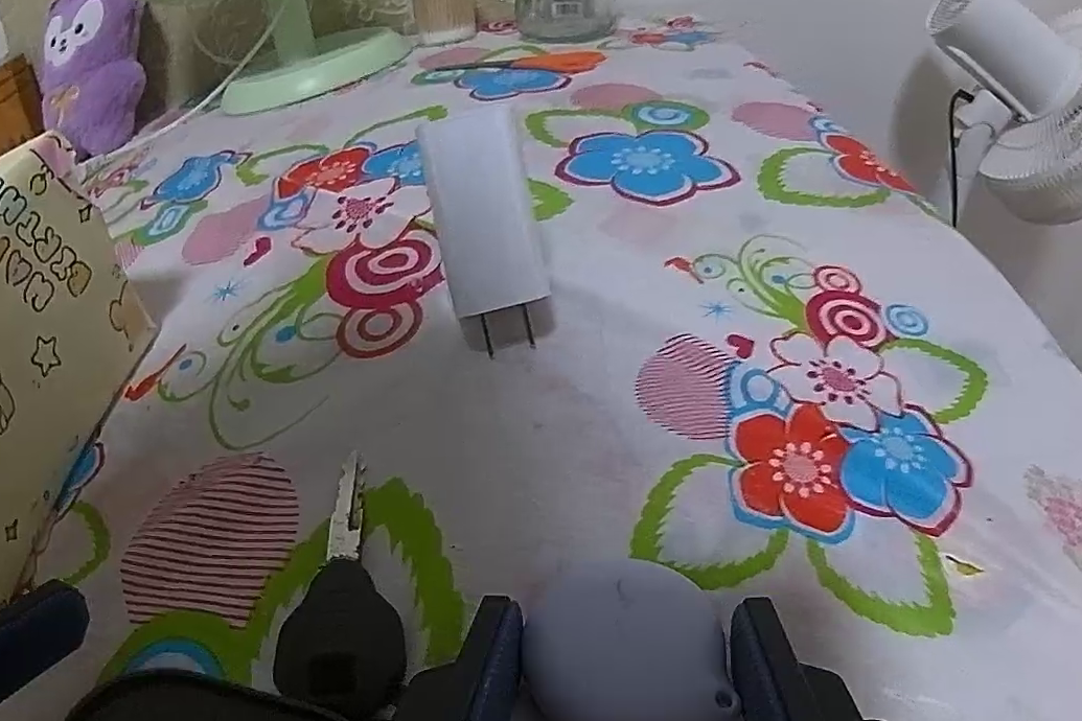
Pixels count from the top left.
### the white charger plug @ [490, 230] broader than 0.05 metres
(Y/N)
N

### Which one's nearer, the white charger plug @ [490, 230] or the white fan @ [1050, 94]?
the white charger plug

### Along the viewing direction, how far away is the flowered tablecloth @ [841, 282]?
21.0 centimetres

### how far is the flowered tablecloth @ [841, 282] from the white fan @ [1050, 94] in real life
52.4 centimetres

